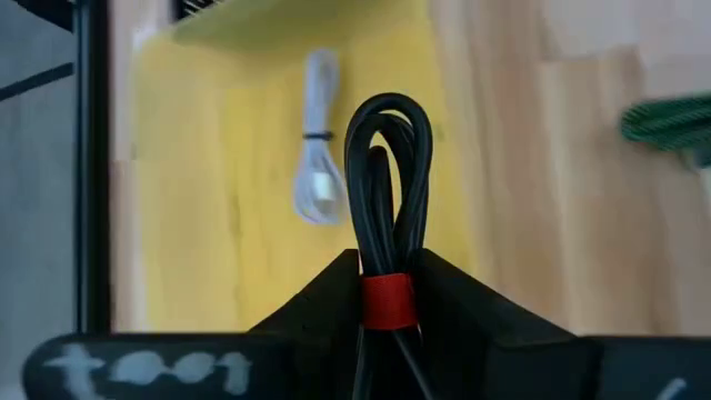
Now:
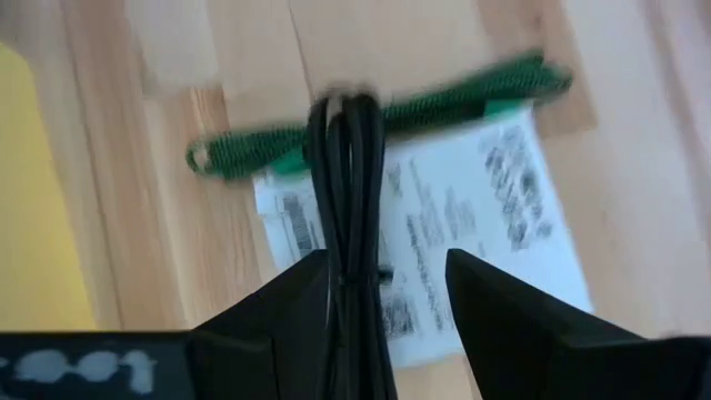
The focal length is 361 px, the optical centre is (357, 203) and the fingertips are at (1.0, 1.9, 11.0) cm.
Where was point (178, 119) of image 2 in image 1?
[581, 84]
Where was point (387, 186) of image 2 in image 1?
out of view
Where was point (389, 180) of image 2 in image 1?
out of view
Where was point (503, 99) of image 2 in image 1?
out of view
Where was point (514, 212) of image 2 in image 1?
out of view
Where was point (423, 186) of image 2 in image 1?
out of view
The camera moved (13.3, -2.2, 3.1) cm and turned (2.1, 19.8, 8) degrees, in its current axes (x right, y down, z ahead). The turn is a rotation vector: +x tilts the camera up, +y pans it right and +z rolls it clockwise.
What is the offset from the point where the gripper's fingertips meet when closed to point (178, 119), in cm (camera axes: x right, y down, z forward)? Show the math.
Same point in image 1: (581, 84)
Lens distortion: small
Corrected for the turn = (581, 84) rotated by (-2.1, -19.8, -8) degrees = (418, 94)
Parallax in x = 418 - 178 = 240 px
Pixels from centre = 418 - 357 = 61 px
Depth = (focal length * move right - pixels from centre * move ahead) / parallax = (361 * 13.3 - 61 * 3.1) / 240 = (4801.3 - 189.1) / 240 = 4612.2 / 240 = 19.2 cm
Right of the camera = (x - centre x) * depth / focal length = (178 - 357) * 19.2 / 361 = -9.5 cm
Down from the camera = (y - centre y) * depth / focal length = (119 - 203) * 19.2 / 361 = -4.5 cm
From the fingertips = (right, down, depth) - fingertips = (-9.5, -4.5, 19.2) - (1.0, 1.9, 11.0) = (-10.5, -6.4, 8.2) cm
If I closed now, would that point be between the fingertips? no
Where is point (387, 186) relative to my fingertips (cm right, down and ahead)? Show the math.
Same point in image 1: out of view, so can't triangulate
Depth by eye: about 14.5 cm
Right of the camera = (x - centre x) * depth / focal length = (387 - 357) * 14.5 / 361 = 1.2 cm
Down from the camera = (y - centre y) * depth / focal length = (186 - 203) * 14.5 / 361 = -0.7 cm
From the fingertips = (right, down, depth) - fingertips = (1.2, -0.7, 14.5) - (1.0, 1.9, 11.0) = (0.2, -2.6, 3.5) cm
If I closed now, would that point be between the fingertips? no
